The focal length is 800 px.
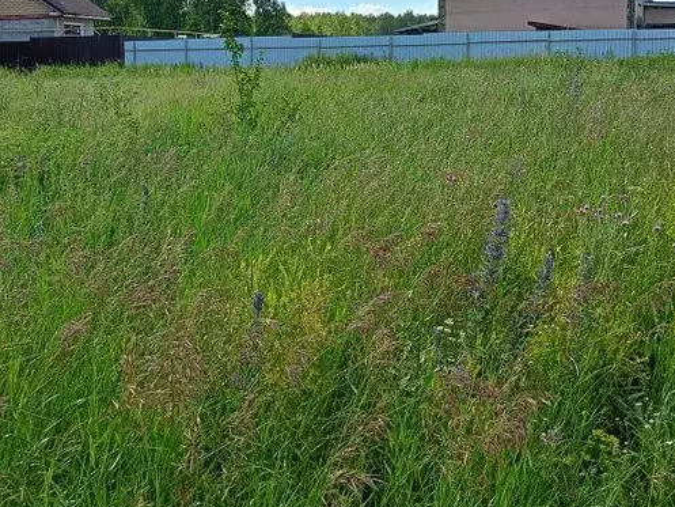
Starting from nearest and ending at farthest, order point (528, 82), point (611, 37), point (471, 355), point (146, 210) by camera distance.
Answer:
1. point (471, 355)
2. point (146, 210)
3. point (528, 82)
4. point (611, 37)

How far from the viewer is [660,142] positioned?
6154 mm

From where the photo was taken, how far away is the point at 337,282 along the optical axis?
350 cm

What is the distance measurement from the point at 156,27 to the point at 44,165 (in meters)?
61.4

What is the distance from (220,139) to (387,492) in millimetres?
4662

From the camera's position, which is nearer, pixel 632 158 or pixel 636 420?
pixel 636 420

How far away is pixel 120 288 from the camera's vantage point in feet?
10.3

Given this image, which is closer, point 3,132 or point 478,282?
point 478,282

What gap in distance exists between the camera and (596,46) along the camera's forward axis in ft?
86.8

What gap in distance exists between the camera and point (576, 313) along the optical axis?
3.12 meters

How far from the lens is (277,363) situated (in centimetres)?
268

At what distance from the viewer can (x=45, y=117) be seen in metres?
7.31

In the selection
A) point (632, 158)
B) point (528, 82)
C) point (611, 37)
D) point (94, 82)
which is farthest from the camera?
point (611, 37)

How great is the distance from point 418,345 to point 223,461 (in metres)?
1.03

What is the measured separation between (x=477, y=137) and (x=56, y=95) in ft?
19.4

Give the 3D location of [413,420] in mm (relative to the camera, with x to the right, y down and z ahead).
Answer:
(226, 502, 2542)

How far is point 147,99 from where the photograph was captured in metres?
9.47

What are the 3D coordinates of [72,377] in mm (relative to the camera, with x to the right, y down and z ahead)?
(-839, 387, 2519)

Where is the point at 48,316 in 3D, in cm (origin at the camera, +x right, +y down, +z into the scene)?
(-106, 23, 288)

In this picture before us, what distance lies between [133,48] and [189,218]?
86.2ft

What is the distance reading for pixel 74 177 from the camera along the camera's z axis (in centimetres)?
500

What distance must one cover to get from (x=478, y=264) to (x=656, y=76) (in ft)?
29.4

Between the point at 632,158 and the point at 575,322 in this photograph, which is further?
the point at 632,158
